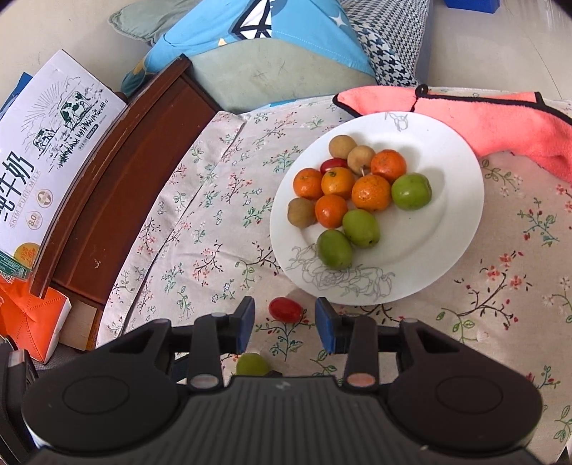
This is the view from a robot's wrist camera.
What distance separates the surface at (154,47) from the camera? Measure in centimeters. 39.8 cm
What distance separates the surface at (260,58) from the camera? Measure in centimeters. 34.9 cm
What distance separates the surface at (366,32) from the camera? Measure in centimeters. 31.1 cm
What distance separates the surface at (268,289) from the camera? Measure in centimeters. 24.7 cm
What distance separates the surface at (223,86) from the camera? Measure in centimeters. 44.2 cm
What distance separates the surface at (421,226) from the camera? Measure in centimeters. 18.7 cm
